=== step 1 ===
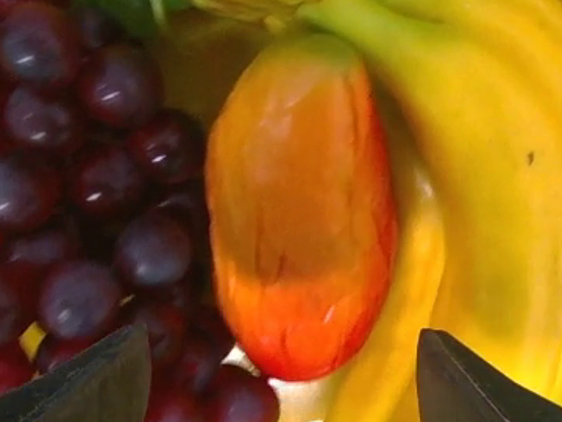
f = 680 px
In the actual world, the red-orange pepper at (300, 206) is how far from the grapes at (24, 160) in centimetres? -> 7.1 cm
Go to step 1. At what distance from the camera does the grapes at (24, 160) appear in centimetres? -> 17.2 cm
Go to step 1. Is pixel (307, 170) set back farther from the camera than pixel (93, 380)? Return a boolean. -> true
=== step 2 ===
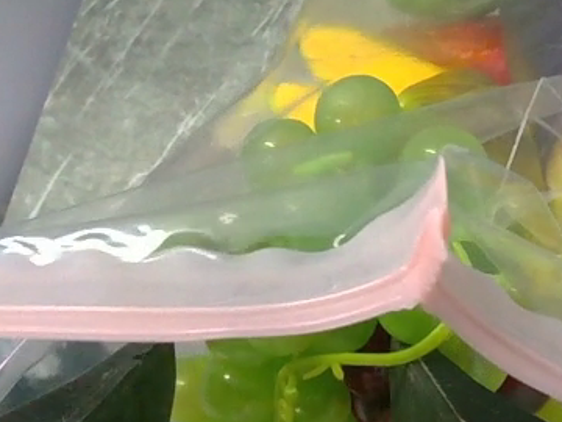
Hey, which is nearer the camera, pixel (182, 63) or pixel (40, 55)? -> pixel (182, 63)
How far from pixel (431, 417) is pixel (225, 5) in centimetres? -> 43.9 cm
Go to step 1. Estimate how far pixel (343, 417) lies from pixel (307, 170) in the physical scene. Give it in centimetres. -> 8.5 cm
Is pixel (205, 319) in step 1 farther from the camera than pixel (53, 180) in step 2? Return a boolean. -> false
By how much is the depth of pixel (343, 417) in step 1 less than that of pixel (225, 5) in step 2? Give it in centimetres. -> 29.9 cm
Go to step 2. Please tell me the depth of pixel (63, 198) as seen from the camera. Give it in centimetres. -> 59.0 cm
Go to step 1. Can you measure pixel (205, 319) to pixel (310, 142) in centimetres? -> 6.7 cm
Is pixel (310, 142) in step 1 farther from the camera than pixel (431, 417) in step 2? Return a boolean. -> true
